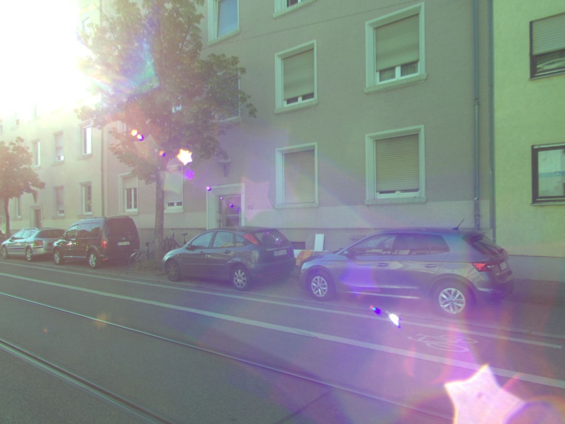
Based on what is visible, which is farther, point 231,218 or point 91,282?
point 231,218

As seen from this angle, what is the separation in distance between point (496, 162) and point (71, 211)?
70.4ft

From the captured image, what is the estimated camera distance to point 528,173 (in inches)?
387

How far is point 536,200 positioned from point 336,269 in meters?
4.94

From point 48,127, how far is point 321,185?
2016 cm

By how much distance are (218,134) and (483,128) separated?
910 cm

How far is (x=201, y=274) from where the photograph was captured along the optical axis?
1079 cm

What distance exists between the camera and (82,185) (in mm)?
22559

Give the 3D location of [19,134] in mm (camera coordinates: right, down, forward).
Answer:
(-18225, -5251, 27979)

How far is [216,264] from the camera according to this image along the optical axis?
10.3 metres

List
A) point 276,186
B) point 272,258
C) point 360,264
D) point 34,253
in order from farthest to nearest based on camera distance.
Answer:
point 34,253 → point 276,186 → point 272,258 → point 360,264

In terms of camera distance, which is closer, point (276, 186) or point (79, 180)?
point (276, 186)

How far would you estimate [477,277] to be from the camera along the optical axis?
22.7 feet

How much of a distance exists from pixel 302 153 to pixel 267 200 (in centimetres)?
201

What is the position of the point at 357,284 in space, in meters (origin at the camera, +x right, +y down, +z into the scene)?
(1.41, 1.34, 8.06)

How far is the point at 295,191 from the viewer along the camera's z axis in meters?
13.9

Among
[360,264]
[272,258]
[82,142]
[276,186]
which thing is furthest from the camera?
[82,142]

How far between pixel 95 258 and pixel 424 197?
36.3 feet

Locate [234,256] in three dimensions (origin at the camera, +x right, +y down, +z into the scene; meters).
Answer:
(-1.17, 1.05, 10.06)

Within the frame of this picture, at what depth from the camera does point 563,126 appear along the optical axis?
372 inches

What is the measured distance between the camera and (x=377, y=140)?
12.1 metres

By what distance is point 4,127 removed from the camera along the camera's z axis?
1173 inches

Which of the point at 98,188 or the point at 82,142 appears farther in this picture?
the point at 82,142
